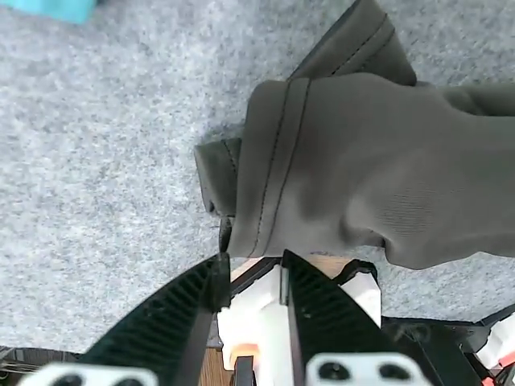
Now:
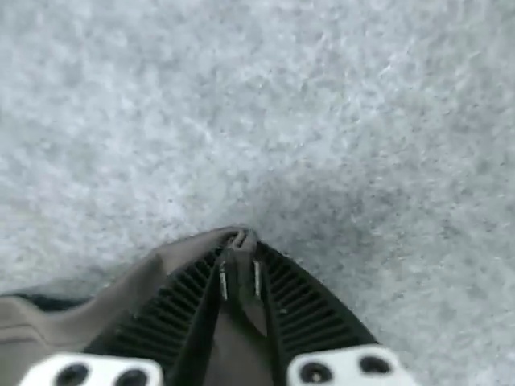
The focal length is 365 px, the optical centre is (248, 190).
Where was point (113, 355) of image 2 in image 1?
on the gripper
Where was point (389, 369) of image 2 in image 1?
on the gripper
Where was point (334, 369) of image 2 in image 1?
on the gripper
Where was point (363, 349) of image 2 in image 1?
on the gripper
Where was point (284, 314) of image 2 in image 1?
on the gripper
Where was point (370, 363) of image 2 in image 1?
on the gripper
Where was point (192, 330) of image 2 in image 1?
on the gripper
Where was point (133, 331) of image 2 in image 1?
on the gripper
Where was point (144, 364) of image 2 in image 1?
on the gripper
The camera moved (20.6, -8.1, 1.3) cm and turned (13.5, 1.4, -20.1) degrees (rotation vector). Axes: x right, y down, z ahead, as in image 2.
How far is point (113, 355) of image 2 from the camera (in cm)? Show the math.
Match in image 1: it moves with the camera, so can't triangulate
Depth ≈ 7.9 cm
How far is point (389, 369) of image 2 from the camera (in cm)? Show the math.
Match in image 1: it moves with the camera, so can't triangulate
Depth ≈ 7.4 cm
